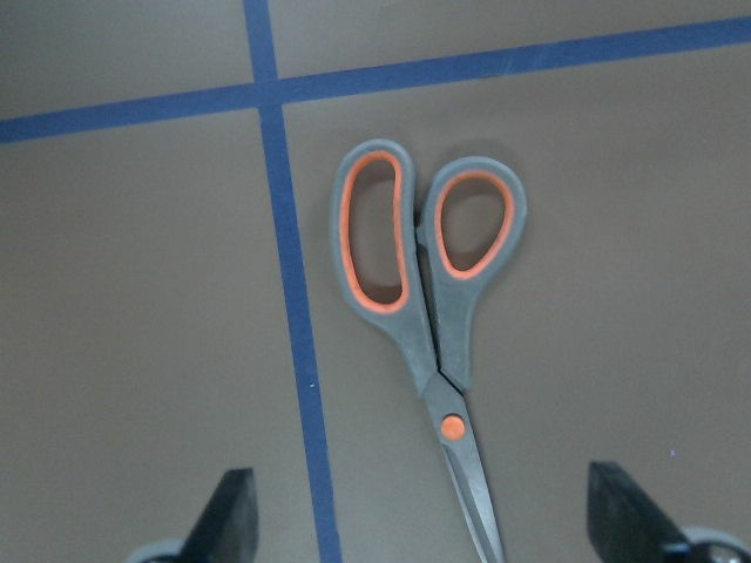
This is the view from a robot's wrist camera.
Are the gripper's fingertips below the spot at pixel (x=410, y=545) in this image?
No
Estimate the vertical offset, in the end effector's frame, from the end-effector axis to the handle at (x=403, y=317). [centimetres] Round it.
4cm up
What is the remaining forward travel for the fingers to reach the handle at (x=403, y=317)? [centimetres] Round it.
About 6cm
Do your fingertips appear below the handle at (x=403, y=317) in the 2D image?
Yes
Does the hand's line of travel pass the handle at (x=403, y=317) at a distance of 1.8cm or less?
No
